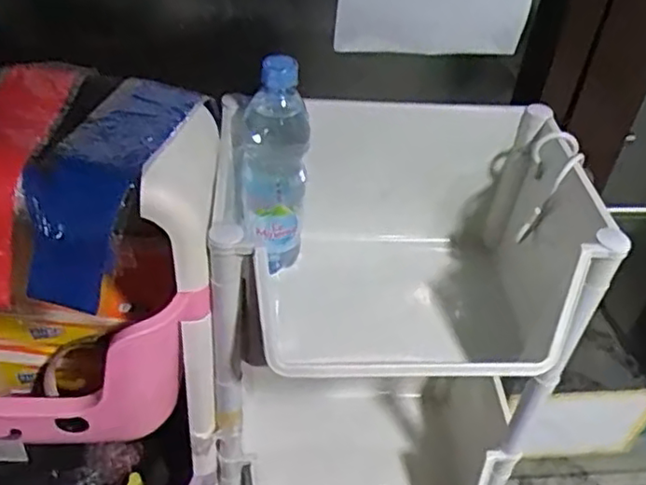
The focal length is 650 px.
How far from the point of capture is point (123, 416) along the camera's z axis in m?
0.580

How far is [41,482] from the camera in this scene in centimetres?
74.1

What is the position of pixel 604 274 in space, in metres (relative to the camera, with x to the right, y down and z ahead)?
(0.232, 0.026, 0.538)

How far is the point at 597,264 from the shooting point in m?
0.531

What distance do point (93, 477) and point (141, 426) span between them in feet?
0.676

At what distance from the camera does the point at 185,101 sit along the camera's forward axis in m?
0.542

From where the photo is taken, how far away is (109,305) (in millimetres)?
624

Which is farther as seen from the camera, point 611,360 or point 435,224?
point 611,360

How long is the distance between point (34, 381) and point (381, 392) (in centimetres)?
50.0

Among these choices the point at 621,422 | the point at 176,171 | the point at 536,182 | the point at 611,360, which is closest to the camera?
the point at 176,171

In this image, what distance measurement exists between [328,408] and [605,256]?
0.520 meters

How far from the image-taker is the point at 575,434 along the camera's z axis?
1.261 metres

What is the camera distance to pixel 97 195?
0.455 m

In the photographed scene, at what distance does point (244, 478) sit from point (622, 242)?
46.9 cm

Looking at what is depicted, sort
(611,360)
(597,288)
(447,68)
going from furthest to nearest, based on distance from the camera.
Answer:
(611,360) → (447,68) → (597,288)

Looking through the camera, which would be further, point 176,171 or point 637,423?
point 637,423

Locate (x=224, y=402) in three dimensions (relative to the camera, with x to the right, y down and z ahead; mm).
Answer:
(-96, 155, 635)

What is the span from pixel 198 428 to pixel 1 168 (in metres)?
0.315

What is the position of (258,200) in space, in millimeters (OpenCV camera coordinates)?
(-66, -44, 675)

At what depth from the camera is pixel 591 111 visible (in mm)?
755

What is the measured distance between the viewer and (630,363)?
1924 mm

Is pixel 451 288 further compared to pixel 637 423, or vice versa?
pixel 637 423

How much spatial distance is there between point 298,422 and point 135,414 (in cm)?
37.4
